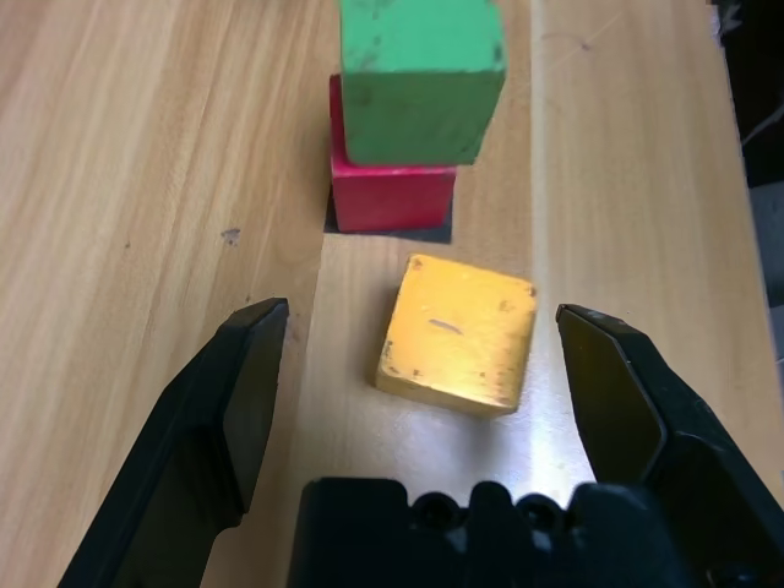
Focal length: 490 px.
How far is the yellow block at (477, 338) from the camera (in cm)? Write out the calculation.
Actual size ≈ 3.9 cm
Edge pixels: (391, 319), (528, 350)
Size in pixels = √((528 − 391)² + (350 − 319)²) = 140 px
Depth = focal length × actual size / size in pixels = 490 × 3.9 / 140 = 13.7 cm
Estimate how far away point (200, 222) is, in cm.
18.5
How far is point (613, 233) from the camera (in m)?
0.189
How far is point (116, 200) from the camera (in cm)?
18.7
